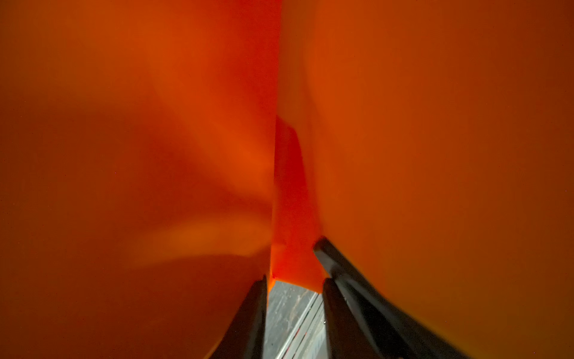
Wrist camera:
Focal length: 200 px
whether point 232,323 is farther from the viewer than point 304,337
Write 1 for yes and 0 for no.
=> 0
whether point 253,279 is farther from the viewer than point 234,322
Write 1 for yes and 0 for no.
=> 1
whether point 259,289 is farther from the viewer than point 244,337
Write 1 for yes and 0 for no.
=> 1
Please tell me the depth of point 250,310 as seen from the camera.
=> about 73 millimetres
From point 259,289, how far is point 253,279?
=> about 26 millimetres
How long would a straight line from point 304,337 to point 232,323 be?
=> about 268 millimetres
Measure how far point 244,337 and point 234,322 are from each other.
=> about 7 millimetres
